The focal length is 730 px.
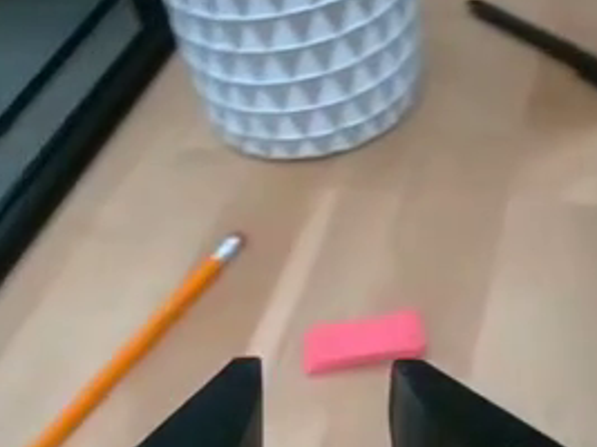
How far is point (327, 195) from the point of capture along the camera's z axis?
0.38 meters

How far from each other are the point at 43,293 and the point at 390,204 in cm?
18.1

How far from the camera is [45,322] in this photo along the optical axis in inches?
13.63

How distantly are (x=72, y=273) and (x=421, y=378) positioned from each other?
0.985 ft

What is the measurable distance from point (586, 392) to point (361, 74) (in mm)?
185

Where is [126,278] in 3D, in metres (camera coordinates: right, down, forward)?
(-0.087, 0.028, 0.359)

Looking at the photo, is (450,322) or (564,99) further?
(564,99)

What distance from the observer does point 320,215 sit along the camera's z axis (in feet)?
1.21

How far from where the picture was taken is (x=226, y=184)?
0.40 metres

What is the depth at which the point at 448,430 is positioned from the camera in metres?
0.09

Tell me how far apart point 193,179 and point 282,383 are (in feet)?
0.49

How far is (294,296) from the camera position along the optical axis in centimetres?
33.3

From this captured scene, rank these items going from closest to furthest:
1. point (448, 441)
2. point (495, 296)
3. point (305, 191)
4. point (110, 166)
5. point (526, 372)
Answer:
point (448, 441) < point (526, 372) < point (495, 296) < point (305, 191) < point (110, 166)

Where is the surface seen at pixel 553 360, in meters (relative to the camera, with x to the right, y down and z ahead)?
(0.100, 0.055, 0.287)

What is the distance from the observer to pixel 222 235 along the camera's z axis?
369 millimetres

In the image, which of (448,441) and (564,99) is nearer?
(448,441)

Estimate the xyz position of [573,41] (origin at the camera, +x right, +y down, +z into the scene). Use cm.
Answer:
(15.9, -10.5, 43.5)

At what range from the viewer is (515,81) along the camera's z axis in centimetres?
41.8

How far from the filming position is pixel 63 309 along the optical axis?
35.1 centimetres

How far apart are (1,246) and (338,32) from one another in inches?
7.98

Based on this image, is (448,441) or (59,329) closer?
(448,441)

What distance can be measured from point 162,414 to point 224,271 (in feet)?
0.27

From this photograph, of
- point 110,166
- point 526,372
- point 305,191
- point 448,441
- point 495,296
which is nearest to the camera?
point 448,441
